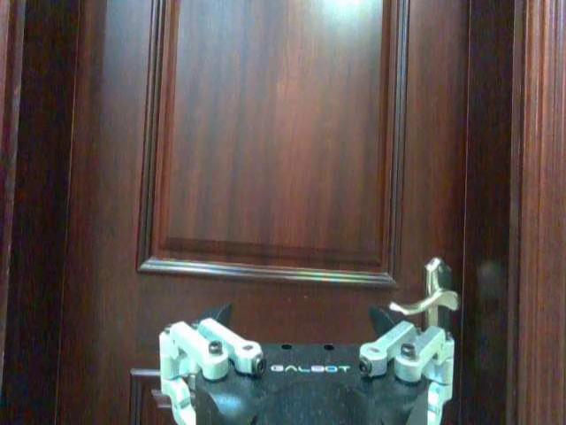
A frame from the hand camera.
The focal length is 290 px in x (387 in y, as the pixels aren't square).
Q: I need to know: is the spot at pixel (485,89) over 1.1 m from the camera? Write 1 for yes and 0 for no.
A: 0
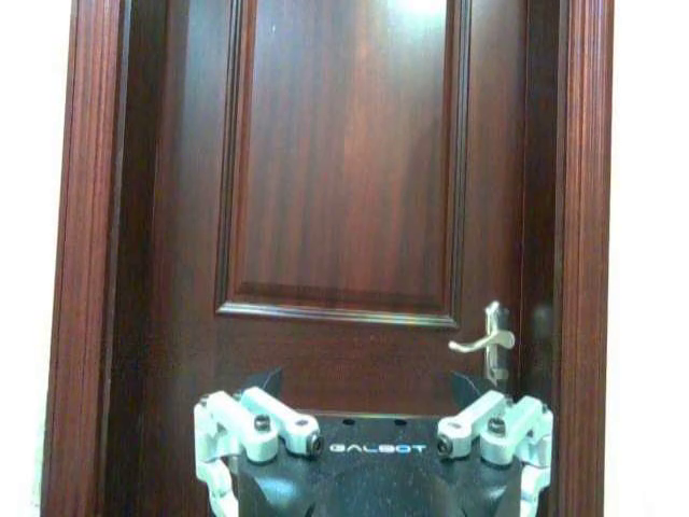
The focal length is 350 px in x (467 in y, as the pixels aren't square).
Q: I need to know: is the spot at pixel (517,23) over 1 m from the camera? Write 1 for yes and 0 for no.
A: 0
